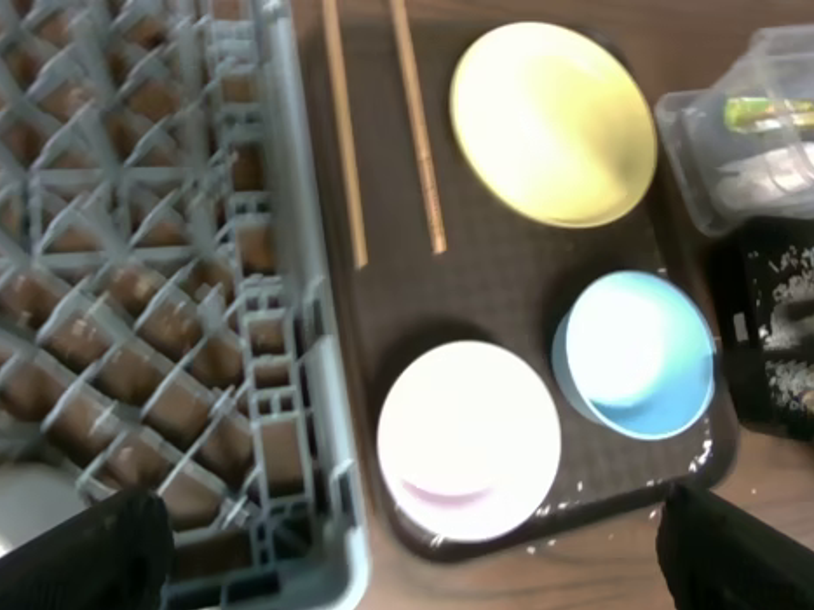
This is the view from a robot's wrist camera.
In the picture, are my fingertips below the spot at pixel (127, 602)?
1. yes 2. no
2

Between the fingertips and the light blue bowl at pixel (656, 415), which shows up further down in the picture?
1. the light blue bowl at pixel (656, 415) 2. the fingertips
2

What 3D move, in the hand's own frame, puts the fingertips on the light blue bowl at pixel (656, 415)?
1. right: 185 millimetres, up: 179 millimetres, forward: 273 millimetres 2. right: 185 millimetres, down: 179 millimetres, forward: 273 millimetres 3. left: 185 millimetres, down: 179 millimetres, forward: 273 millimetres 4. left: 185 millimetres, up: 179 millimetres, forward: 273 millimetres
2

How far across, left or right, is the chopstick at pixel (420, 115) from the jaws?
Right: 10 millimetres.

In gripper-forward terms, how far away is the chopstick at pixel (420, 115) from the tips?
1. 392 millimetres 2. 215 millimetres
1

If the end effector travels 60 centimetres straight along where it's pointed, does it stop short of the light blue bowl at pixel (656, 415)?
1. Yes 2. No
2

